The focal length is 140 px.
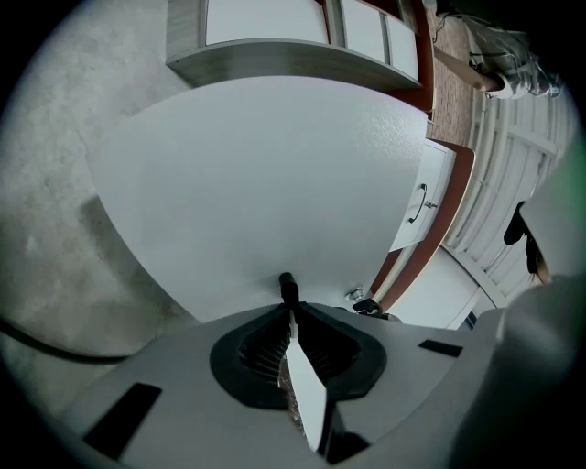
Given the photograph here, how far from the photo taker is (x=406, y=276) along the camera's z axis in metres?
0.509

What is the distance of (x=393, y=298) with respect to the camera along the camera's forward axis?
0.592 meters

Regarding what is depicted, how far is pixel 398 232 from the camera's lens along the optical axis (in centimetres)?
33.6

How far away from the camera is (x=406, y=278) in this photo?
504mm

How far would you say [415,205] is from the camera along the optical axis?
0.292 m

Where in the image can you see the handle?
(287, 286)

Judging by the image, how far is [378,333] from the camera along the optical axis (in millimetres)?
52

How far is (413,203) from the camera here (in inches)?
11.27

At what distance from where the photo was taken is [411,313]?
2.918 feet
